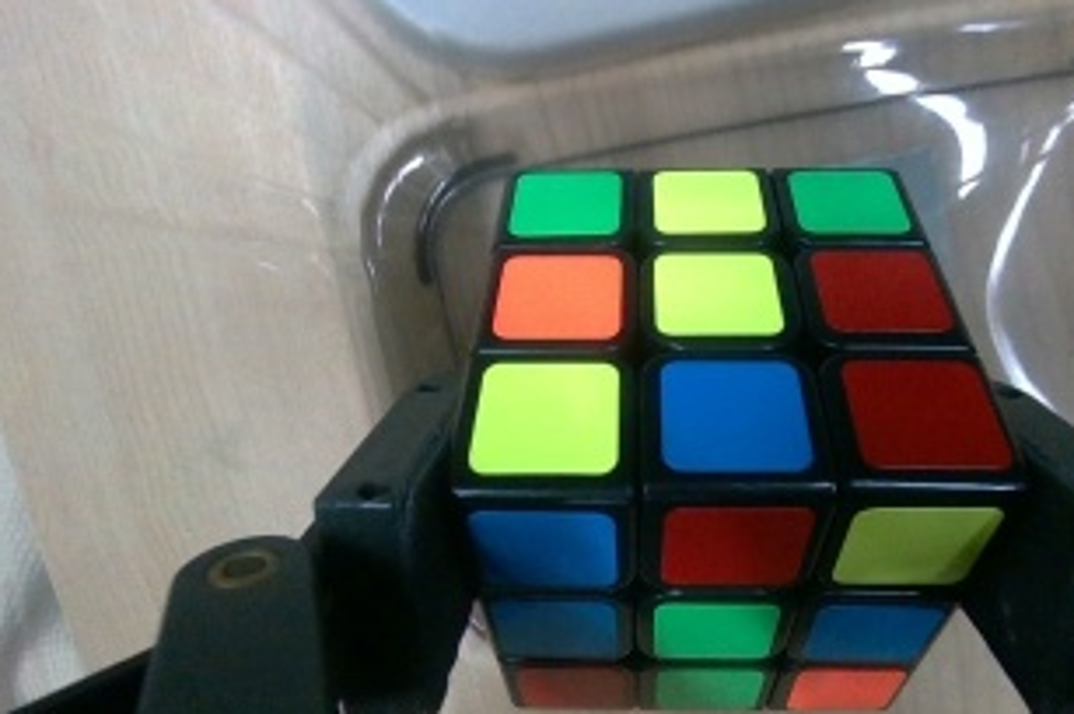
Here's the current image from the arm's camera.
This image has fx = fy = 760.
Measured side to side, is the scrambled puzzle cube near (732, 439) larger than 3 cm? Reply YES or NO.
YES
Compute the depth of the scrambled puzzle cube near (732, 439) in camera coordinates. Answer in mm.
approximately 77 mm
